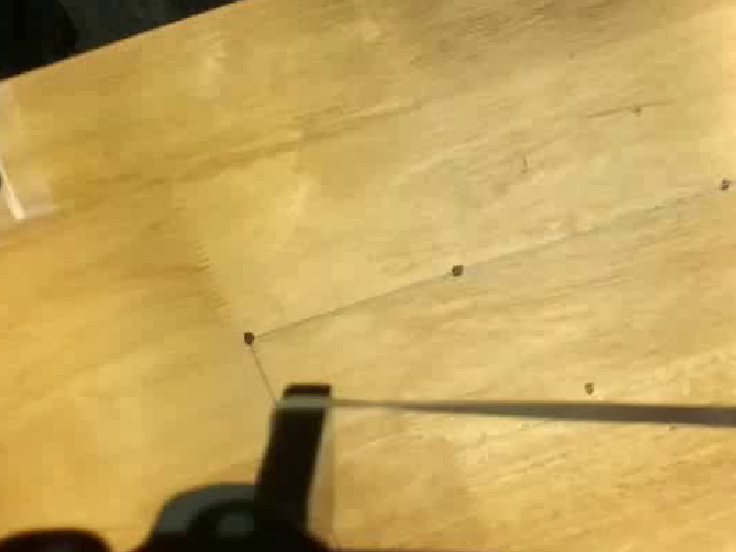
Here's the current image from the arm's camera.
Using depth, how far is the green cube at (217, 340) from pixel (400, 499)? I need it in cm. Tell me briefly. I don't see the green cube anywhere in the frame.
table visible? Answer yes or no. Yes
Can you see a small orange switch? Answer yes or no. No
